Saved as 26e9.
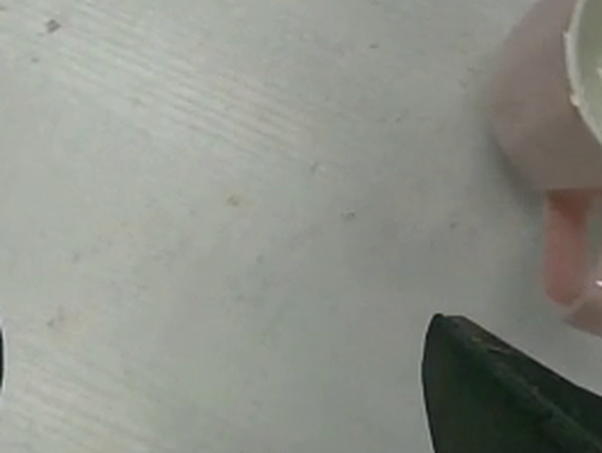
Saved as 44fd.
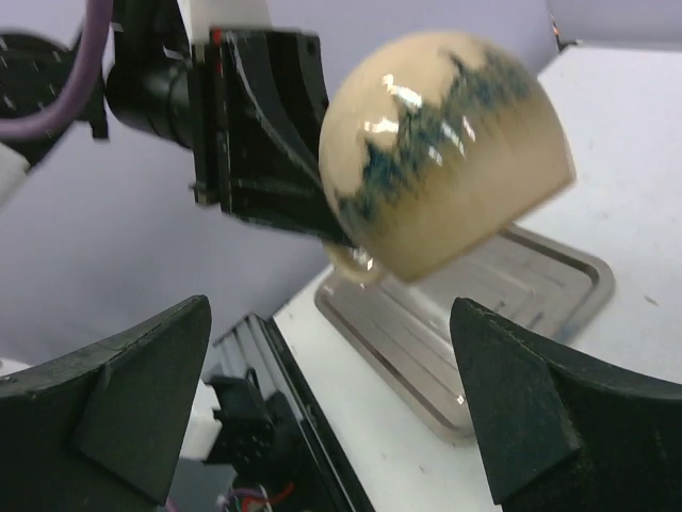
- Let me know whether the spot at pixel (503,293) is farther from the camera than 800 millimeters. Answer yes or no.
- No
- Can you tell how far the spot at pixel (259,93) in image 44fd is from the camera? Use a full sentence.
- The spot at pixel (259,93) in image 44fd lies at roughly 209 millimeters from the camera.
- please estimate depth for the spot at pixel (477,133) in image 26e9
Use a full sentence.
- The spot at pixel (477,133) in image 26e9 sits 338 millimeters from the camera.
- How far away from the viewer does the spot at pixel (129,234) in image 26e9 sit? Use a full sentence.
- Looking through the camera, the spot at pixel (129,234) in image 26e9 is about 329 millimeters away.
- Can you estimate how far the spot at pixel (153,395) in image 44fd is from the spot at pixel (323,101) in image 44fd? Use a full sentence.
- A string stretched from the spot at pixel (323,101) in image 44fd to the spot at pixel (153,395) in image 44fd would measure 192 millimeters.
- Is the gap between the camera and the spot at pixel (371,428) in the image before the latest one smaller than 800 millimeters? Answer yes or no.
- Yes
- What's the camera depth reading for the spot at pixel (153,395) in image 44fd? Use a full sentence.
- The depth at the spot at pixel (153,395) in image 44fd is 101 millimeters.
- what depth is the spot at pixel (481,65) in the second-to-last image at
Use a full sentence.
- Seen from the camera, the spot at pixel (481,65) in the second-to-last image lies at a depth of 338 millimeters.
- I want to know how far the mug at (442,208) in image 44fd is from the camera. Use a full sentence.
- From where the picture was taken, the mug at (442,208) in image 44fd is about 150 millimeters away.
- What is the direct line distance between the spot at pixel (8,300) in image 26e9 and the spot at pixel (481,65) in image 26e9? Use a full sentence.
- The vector from the spot at pixel (8,300) in image 26e9 to the spot at pixel (481,65) in image 26e9 has a length of 195 millimeters.
